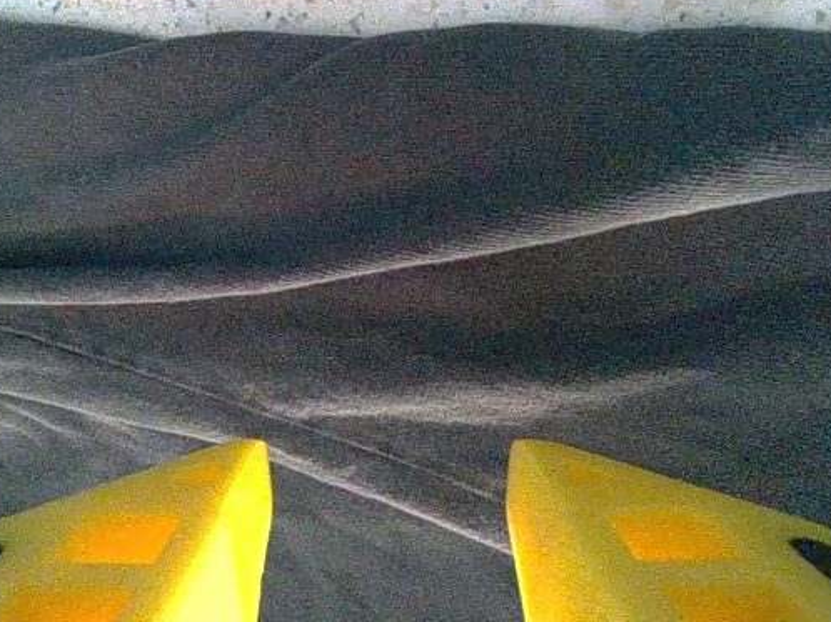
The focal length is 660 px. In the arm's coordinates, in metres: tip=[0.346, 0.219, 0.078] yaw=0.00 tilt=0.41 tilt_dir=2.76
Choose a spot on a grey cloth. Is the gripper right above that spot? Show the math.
Grey cloth: at (392, 255)
Going straight down, the gripper lands at: (482, 315)
Offset right in the image ~ -0.018 m
Offset up in the image ~ 0.014 m
Image right, in the arm's axes = (cos(yaw), sin(yaw)) = (cos(0.00), sin(0.00)) = (1.000, 0.000)
Image up, in the arm's axes = (-sin(yaw), cos(yaw)) = (0.000, 1.000)
Move = offset right * image right + offset up * image up = -0.018 * (1.000, 0.000) + 0.014 * (0.000, 1.000) = (-0.018, 0.014) m
New position = tip + move = (0.346, 0.219) + (-0.018, 0.014) = (0.328, 0.233) m
Length of the move = sqrt((-0.018)**2 + 0.014**2) = 0.023 m
Lined up (within 0.02 m)? 0.023 >= 0.02, so no
